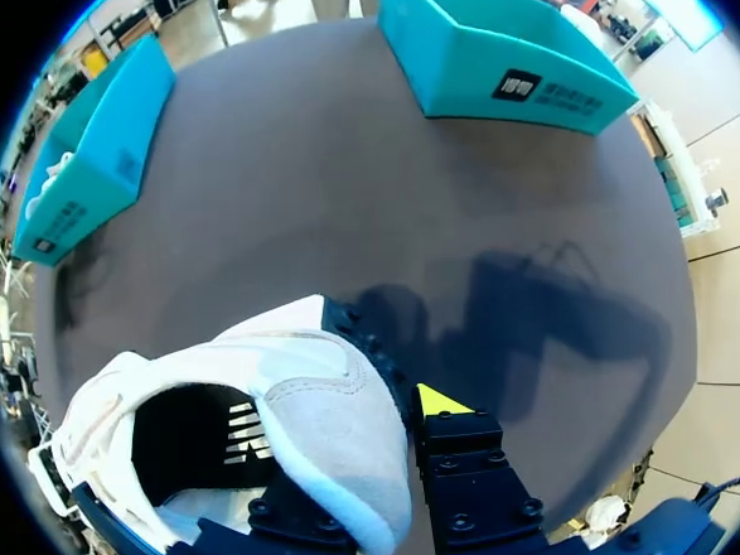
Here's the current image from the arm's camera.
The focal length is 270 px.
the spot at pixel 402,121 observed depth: 11 inches
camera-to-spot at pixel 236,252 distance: 10 inches
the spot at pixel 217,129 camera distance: 11 inches
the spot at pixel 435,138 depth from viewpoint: 11 inches
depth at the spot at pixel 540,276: 10 inches
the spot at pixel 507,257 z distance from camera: 10 inches
